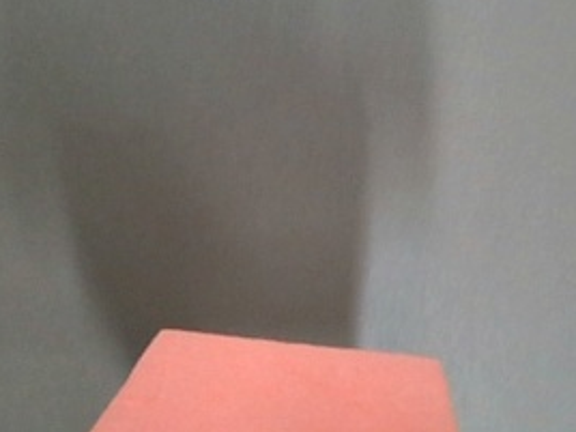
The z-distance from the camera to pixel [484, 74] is 21.5 centimetres.
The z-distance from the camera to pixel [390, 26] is 21.2 centimetres.
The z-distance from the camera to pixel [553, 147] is 22.0 centimetres.
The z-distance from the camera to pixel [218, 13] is 21.1 centimetres.
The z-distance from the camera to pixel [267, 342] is 17.0 centimetres.
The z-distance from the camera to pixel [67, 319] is 22.7 centimetres.
